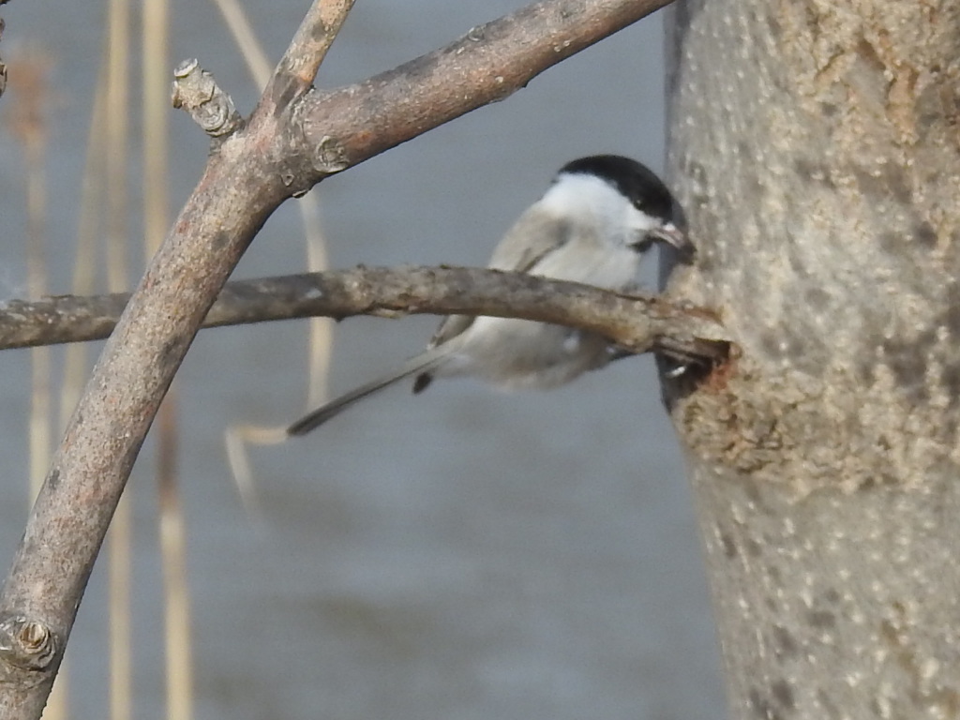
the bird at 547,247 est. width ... 3.8 centimeters
